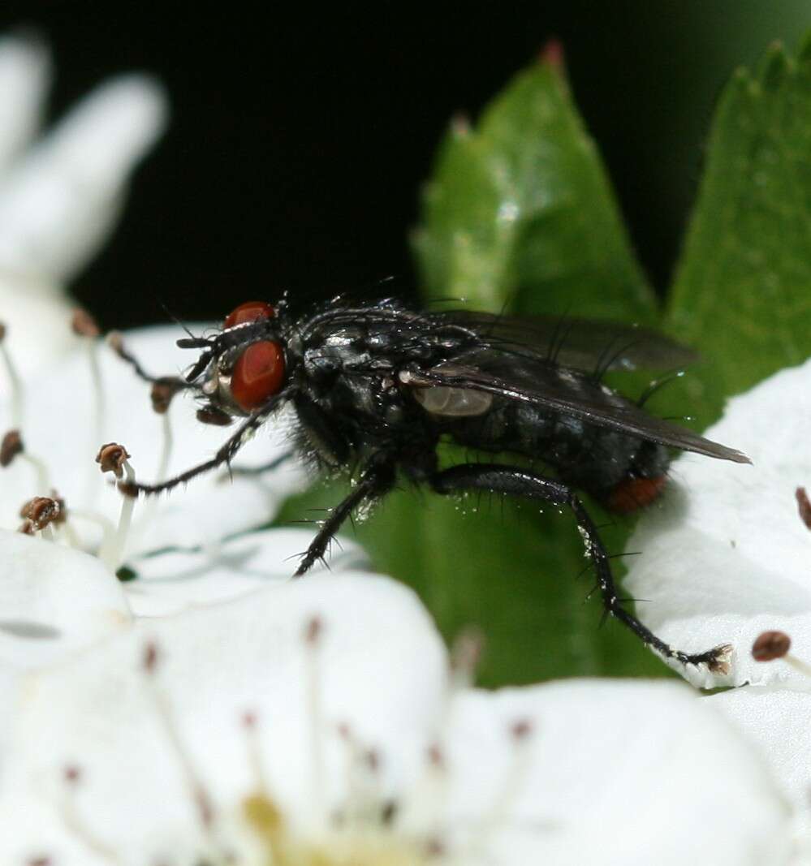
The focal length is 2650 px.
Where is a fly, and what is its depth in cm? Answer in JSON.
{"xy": [455, 397], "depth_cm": 5.2}
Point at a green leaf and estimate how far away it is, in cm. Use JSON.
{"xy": [530, 262], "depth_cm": 5.4}
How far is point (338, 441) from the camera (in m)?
0.05
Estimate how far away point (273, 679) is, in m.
0.04
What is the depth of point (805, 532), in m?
0.05
